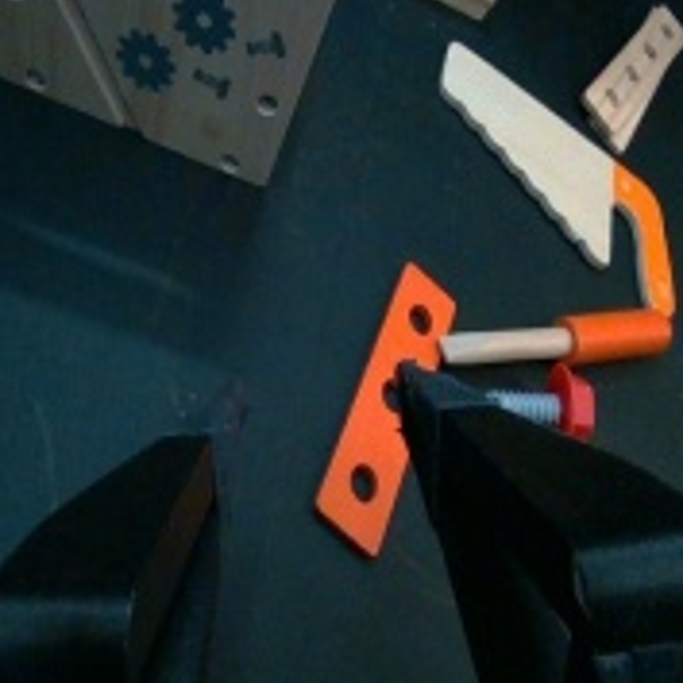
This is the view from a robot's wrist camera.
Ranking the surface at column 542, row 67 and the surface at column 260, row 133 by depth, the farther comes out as the surface at column 542, row 67.
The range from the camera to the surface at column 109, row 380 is 24.0 centimeters.
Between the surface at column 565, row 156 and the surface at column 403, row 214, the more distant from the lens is the surface at column 565, row 156.
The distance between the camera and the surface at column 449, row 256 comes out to 33.0 centimeters.
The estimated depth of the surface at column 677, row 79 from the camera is 49.3 centimeters.
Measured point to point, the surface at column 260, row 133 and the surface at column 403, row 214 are 9.2 centimeters apart.
